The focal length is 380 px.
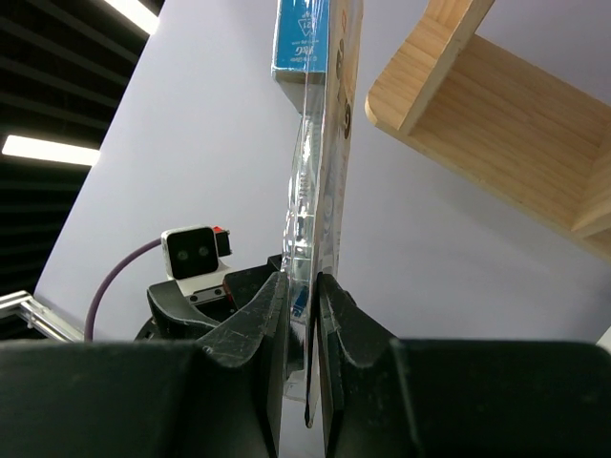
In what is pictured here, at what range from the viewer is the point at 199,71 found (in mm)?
684

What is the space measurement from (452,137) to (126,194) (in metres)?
0.605

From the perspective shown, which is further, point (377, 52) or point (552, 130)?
point (377, 52)

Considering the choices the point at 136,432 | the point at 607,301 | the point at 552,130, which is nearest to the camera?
the point at 136,432

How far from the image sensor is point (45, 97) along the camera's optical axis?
190.5 cm

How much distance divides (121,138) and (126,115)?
0.148 ft

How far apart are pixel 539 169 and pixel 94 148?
2.577 metres

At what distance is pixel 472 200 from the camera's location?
2.033 feet

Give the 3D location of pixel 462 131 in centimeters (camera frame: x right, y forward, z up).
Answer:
(18.1, 42.6, 11.0)

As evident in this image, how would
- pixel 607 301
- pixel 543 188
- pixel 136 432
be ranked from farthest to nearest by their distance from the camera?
pixel 607 301 → pixel 543 188 → pixel 136 432

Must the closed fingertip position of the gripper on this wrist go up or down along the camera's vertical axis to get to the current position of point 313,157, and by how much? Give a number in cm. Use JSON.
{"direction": "up", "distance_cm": 4.2}

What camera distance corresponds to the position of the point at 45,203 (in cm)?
230.1

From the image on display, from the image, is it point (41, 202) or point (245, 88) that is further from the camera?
point (41, 202)

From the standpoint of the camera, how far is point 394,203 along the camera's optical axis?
64.2cm

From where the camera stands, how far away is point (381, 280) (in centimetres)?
65.9

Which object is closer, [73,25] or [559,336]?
[559,336]

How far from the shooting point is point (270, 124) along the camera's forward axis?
66.9cm

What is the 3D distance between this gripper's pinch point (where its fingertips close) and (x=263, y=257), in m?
0.552

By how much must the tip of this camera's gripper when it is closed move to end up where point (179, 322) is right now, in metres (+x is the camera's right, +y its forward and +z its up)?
(-0.078, 0.095, -0.043)

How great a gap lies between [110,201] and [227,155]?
0.870ft

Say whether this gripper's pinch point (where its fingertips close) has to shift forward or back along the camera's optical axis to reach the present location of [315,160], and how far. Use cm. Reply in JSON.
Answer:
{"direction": "back", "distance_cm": 2.5}

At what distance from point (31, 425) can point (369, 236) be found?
64.1 centimetres

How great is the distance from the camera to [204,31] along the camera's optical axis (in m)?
0.675

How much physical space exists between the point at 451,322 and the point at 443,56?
1.549ft

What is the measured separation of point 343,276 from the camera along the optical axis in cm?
67.1

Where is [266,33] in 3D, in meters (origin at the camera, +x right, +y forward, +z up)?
(-0.064, 0.654, 0.339)

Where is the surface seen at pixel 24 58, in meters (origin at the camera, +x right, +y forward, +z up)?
(-1.277, 1.700, 0.773)
